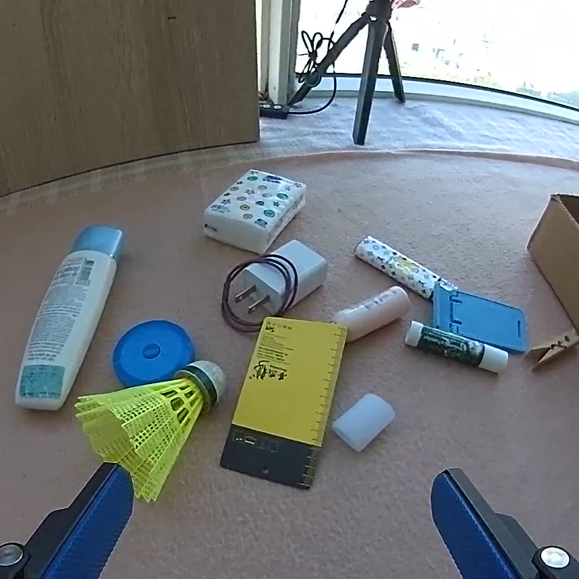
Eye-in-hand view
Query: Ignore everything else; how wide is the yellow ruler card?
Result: 49 mm
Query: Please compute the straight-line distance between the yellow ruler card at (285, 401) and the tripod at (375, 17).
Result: 451 mm
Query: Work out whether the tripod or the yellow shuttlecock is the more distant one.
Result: The tripod
